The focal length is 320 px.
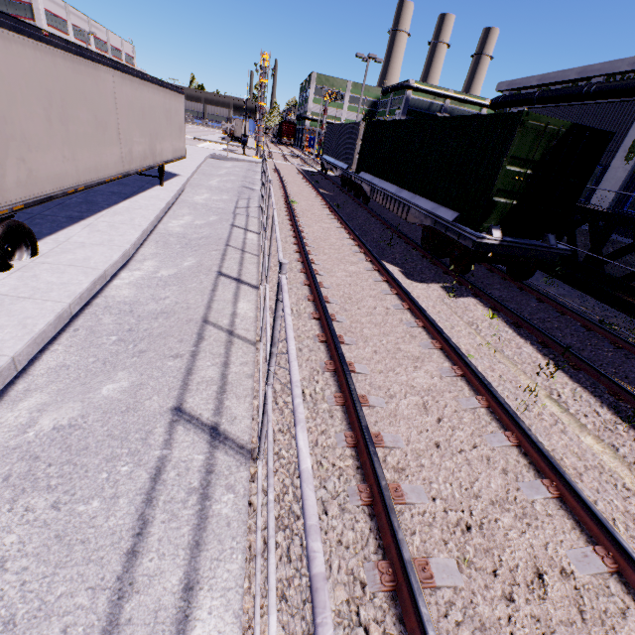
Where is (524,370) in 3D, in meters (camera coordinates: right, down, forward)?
(3.70, 0.95, 5.68)

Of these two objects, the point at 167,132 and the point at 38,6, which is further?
the point at 38,6

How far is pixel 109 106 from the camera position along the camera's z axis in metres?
8.30

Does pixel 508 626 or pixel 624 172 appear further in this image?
pixel 624 172

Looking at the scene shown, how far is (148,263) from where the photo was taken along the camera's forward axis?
25.5 ft

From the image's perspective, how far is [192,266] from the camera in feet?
25.3

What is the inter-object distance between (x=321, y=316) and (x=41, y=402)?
4.04m

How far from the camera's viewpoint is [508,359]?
19.8 feet

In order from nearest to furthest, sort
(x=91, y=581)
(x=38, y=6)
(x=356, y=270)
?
1. (x=91, y=581)
2. (x=356, y=270)
3. (x=38, y=6)

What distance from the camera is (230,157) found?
3000 cm

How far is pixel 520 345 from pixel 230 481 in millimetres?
5952

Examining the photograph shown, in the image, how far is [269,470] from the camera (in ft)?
6.72

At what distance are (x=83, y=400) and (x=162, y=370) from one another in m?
0.88

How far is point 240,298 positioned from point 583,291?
11584mm

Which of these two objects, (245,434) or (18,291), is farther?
(18,291)

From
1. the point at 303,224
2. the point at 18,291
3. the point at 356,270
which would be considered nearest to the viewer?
the point at 18,291

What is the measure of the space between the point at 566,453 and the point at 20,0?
7731 cm

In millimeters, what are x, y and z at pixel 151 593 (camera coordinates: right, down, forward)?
(-1191, 1980, 2275)

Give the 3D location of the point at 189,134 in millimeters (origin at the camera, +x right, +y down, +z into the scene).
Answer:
(-22245, -31693, 54969)

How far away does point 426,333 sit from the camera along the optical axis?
6.00 meters

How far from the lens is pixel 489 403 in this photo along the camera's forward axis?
4430 mm

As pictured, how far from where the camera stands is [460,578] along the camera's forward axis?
2.54 meters

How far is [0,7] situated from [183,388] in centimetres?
7531
